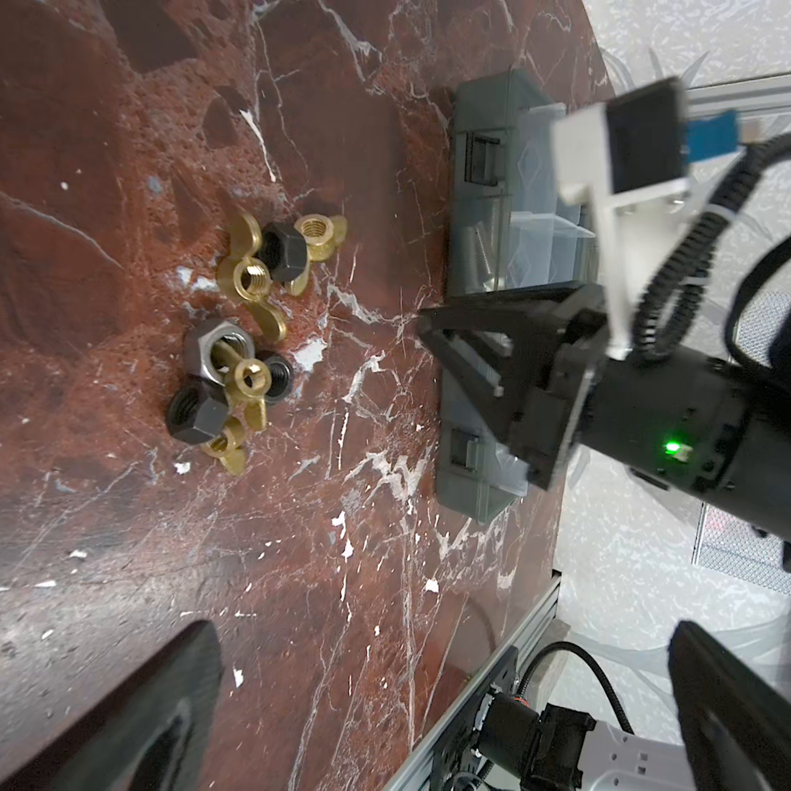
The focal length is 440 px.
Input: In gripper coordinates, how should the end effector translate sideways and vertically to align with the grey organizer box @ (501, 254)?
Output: To line the gripper up with the grey organizer box @ (501, 254) in its own frame, it should move 37 mm to the right and 32 mm up.
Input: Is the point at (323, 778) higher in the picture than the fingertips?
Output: No.
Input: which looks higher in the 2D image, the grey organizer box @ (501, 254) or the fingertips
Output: In the 2D image, the grey organizer box @ (501, 254) appears higher than the fingertips.
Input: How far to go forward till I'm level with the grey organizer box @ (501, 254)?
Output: The forward offset of the grey organizer box @ (501, 254) from the gripper's fingertips along the approach axis is 244 mm.
